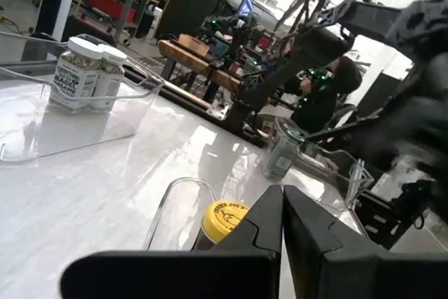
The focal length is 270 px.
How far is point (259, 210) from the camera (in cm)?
7.9
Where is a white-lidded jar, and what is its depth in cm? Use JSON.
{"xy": [78, 62], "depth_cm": 40.0}
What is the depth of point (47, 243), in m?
0.239
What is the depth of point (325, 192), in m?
0.743
